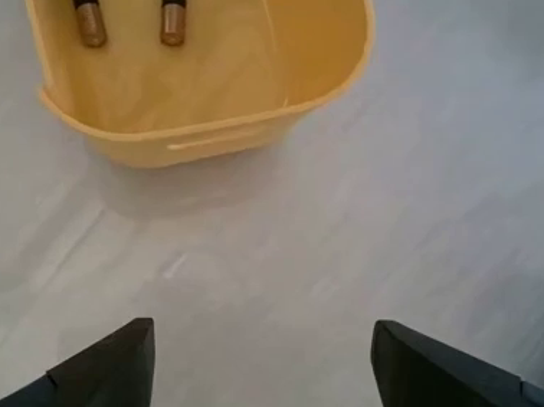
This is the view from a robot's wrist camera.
From the fingertips, how far forward (along the gripper axis) is the small battery at (169, 15)? roughly 0.113 m
lateral/vertical alignment correction for the small battery at (169, 15) 0.026 m left; 0.084 m up
